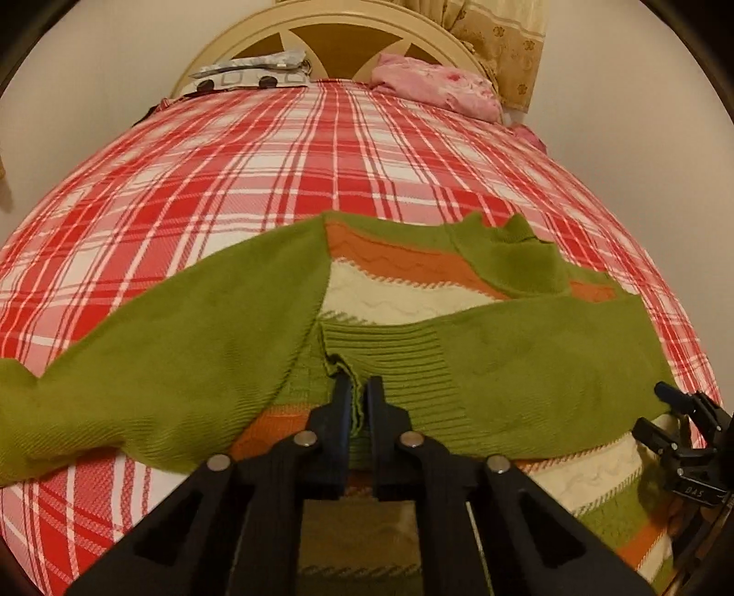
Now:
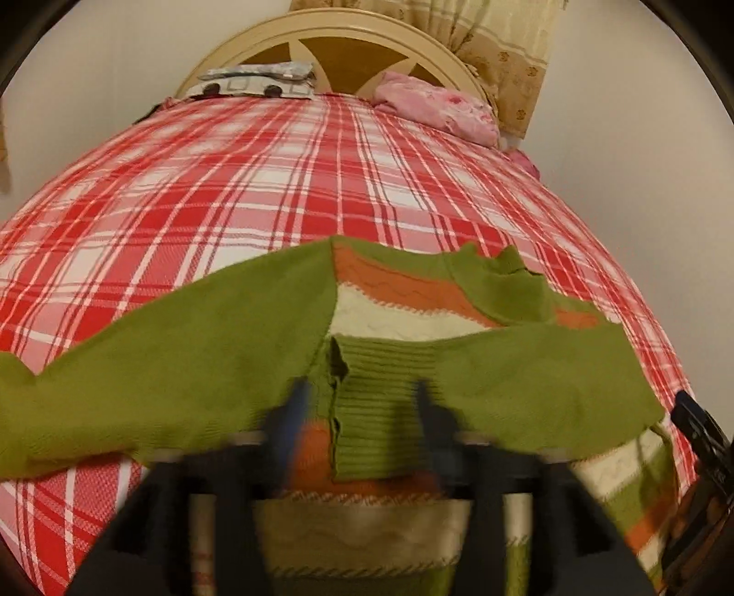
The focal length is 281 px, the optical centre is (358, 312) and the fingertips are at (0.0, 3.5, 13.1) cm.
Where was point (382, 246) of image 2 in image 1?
[381, 220]
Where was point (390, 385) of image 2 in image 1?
[388, 366]
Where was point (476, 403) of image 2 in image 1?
[487, 383]
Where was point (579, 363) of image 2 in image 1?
[597, 336]
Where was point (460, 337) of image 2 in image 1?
[466, 311]
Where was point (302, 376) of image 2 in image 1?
[292, 359]
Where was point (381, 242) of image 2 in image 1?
[380, 217]
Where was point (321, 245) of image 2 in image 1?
[314, 222]
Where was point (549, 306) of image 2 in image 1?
[562, 277]
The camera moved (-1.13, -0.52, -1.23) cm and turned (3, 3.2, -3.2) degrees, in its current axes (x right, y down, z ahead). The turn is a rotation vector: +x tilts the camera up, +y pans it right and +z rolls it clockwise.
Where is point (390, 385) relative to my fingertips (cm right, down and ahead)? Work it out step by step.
In image 1: (388, 366)
Lens distortion: small
Corrected for the turn = (388, 366) rotated by (-3, -3.2, 3.2) degrees = (369, 382)
Shift in x = 369 - 390 = -21 px
Pixels from centre = 369 - 358 = 11 px
Depth = (focal length × move right - pixels from centre × move ahead) / shift = (281 × (-1.13) - 11 × (-1.23)) / (-21) = (-317.53 - (-13.53)) / (-21) = -304 / (-21) = 14.5 cm
Right of the camera = (x - centre x) × depth / focal length = (390 - 358) × 14.5 / 281 = 1.7 cm
Down from the camera = (y - centre y) × depth / focal length = (385 - 312) × 14.5 / 281 = 3.8 cm
Offset = (right, down, depth) - fingertips = (1.7, 3.8, 14.5) - (0.0, 3.5, 13.1) = (1.7, 0.3, 1.4) cm
Between the fingers? maybe
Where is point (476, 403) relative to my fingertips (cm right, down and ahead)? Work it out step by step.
In image 1: (487, 383)
Lens distortion: too large to triangulate
Depth by eye ≈ 14.2 cm
Right of the camera ≈ 6.7 cm
Down from the camera ≈ 5.1 cm
Offset = (right, down, depth) - fingertips = (6.7, 5.1, 14.2) - (0.0, 3.5, 13.1) = (6.7, 1.6, 1.1) cm
Between the fingers? no
